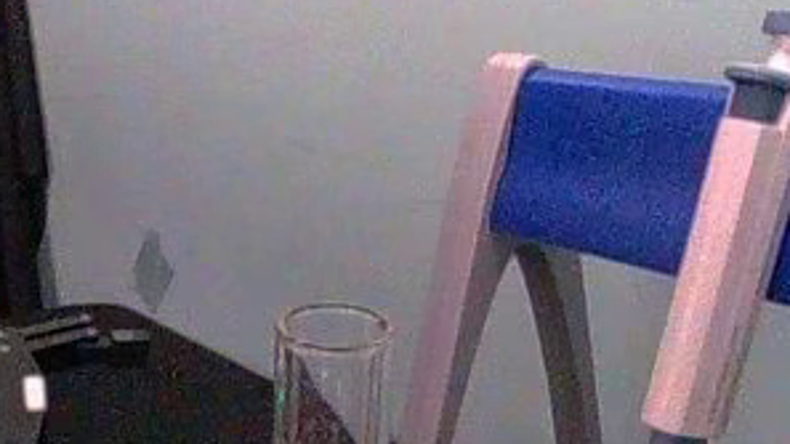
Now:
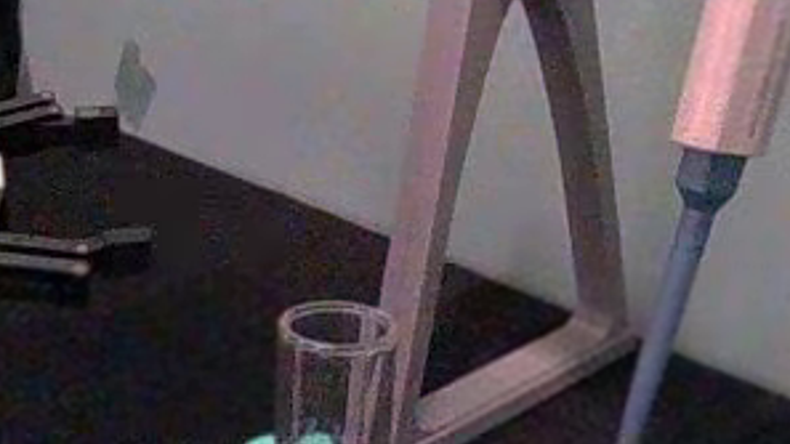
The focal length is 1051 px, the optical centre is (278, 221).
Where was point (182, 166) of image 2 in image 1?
[194, 355]
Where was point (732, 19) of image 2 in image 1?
[693, 323]
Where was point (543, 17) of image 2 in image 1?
[537, 272]
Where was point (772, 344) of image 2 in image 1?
out of view
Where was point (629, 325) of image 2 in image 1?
out of view
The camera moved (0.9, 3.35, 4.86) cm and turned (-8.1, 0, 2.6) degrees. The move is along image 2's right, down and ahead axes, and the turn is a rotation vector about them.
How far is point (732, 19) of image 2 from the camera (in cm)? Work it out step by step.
In image 1: (693, 323)
Lens distortion: small
Corrected for the turn = (693, 323) rotated by (8.1, 0, -2.6) degrees = (693, 155)
Parallax in y = 155 - 19 = 136 px
Pixels from centre = 155 - 221 = -66 px
Depth = (focal length * move down - pixels from centre * move ahead) / parallax = (1051 * 3.35 - (-66) * 4.86) / 136 = (3520.85 - (-320.76)) / 136 = 3841.61 / 136 = 28.2 cm
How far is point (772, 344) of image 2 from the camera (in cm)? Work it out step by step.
In image 1: out of view, so can't triangulate
Depth by eye: about 46.7 cm
